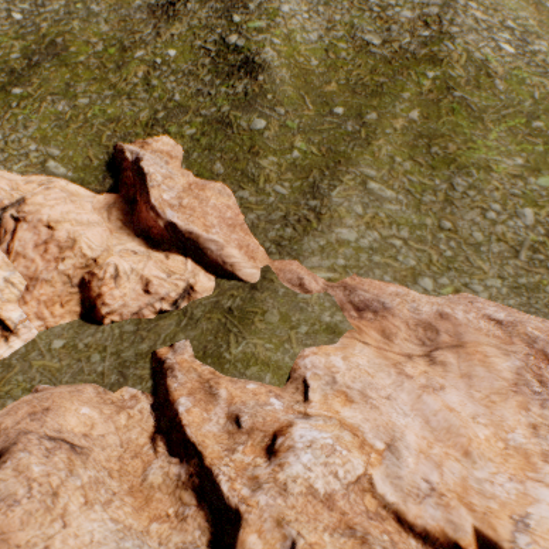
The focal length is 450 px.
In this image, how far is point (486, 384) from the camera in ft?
69.9

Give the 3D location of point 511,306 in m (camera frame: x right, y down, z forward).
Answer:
(13.27, 1.96, 26.27)

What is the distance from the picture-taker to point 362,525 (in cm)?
1528

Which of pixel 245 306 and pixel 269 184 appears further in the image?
pixel 269 184

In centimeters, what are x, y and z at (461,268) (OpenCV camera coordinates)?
(1108, -20, 2787)

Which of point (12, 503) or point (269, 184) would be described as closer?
point (12, 503)

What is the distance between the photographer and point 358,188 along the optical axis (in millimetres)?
31835

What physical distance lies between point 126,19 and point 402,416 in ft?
163

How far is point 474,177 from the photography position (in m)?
32.6

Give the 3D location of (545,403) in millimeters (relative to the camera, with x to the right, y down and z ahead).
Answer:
(12052, 5885, 20396)

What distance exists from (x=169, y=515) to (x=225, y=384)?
668cm

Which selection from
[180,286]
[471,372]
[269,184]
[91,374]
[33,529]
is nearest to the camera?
[33,529]

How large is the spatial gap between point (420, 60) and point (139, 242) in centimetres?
2934

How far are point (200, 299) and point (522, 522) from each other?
1872cm

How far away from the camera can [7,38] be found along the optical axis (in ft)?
161

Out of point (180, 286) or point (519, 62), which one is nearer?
point (180, 286)

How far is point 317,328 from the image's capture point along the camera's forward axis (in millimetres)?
24422

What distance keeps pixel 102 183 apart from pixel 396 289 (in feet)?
77.7

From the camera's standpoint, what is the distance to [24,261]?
27693mm

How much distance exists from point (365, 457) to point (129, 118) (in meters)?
34.7

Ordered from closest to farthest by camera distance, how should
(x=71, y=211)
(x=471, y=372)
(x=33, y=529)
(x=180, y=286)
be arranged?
(x=33, y=529)
(x=471, y=372)
(x=180, y=286)
(x=71, y=211)

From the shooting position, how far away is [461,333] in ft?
77.9

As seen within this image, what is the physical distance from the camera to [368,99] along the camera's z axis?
1536 inches
